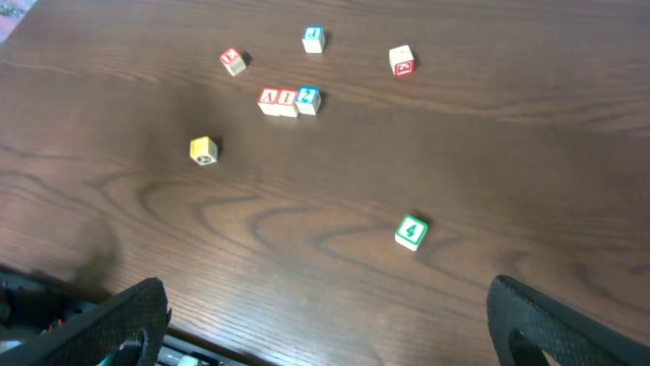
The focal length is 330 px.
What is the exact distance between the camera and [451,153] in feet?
1.495

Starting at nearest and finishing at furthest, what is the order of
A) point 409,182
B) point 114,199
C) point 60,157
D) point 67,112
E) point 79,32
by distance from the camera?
point 409,182
point 114,199
point 60,157
point 67,112
point 79,32

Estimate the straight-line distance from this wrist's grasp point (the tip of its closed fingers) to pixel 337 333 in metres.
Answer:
0.335

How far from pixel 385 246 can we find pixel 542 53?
1.234 feet

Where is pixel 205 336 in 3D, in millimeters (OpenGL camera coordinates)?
(-151, -200, -425)

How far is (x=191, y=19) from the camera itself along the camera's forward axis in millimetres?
680

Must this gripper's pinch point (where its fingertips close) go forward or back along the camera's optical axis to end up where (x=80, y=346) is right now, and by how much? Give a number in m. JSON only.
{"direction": "back", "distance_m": 0.031}

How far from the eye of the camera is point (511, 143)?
44.4cm

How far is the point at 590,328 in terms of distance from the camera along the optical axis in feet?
0.207

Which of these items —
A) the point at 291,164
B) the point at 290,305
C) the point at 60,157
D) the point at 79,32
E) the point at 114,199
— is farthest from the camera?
the point at 79,32

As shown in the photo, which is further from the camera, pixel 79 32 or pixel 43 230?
pixel 79 32

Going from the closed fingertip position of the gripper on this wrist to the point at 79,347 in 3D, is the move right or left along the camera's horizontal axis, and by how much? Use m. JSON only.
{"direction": "left", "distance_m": 0.047}

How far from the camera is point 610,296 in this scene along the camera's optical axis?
1.161ft

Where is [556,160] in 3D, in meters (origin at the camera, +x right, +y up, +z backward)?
(0.303, 0.028, -0.423)

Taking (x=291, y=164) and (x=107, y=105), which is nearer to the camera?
(x=291, y=164)

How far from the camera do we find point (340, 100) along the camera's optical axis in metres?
0.527

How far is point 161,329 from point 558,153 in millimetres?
492

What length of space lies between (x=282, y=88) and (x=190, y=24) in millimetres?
288

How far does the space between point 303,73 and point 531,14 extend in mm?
377

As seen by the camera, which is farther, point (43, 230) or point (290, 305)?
point (43, 230)

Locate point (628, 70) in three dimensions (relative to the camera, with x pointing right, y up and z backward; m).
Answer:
(0.422, 0.153, -0.451)

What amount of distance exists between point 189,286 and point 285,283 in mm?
140

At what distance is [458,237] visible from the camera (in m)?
0.410

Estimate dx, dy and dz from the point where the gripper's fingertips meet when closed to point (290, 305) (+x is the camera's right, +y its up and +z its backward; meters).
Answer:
(-0.039, -0.123, -0.324)

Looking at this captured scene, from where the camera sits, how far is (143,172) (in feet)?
1.802

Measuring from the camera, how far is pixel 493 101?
47.3 centimetres
